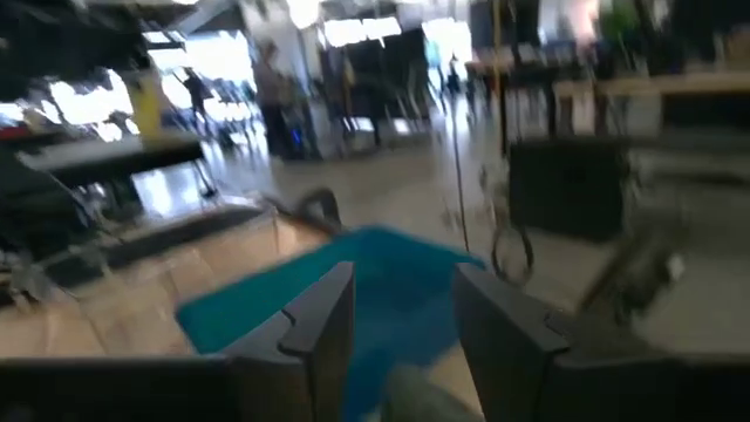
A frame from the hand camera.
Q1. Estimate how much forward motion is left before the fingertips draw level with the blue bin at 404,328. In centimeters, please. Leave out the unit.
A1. 16.0

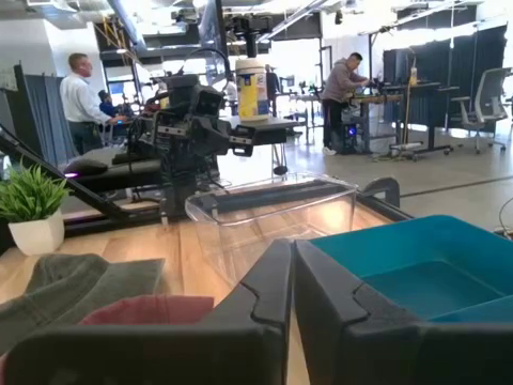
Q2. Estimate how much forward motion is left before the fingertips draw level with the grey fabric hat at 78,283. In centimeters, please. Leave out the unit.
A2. 27.7

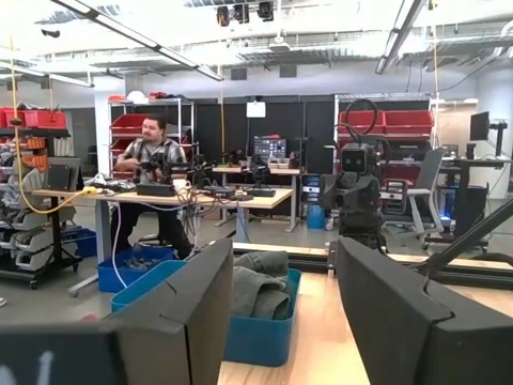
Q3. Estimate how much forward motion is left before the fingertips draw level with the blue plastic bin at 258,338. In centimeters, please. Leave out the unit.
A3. 24.4

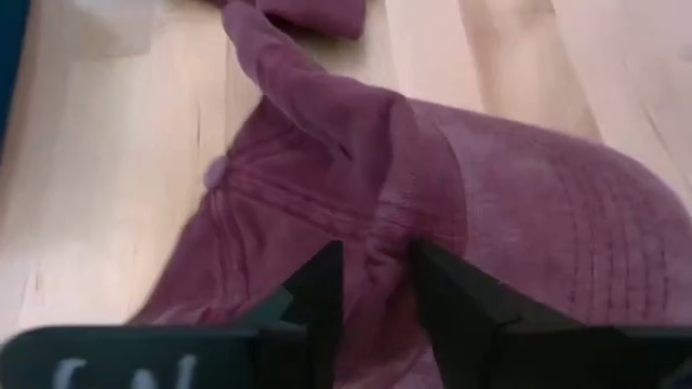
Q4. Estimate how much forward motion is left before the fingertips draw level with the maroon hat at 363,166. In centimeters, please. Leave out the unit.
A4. 2.3

